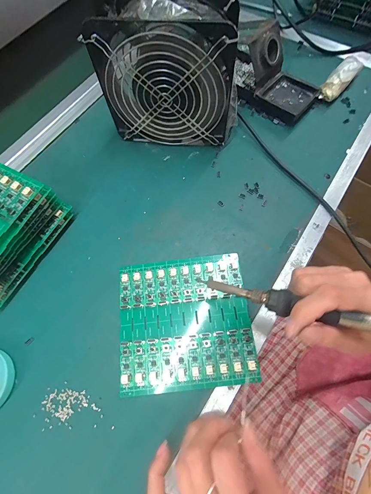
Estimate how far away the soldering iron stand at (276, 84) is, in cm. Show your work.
Endpoints: (239, 24), (298, 121)
Actual size ≈ 16.0 cm
Apparent size = √((298 - 239)² + (121 - 24)²) = 114 px
Focal length ≈ 260 px
Distance = focal length × actual size / apparent size = 260 × 16.0 / 114 = 36.5 cm
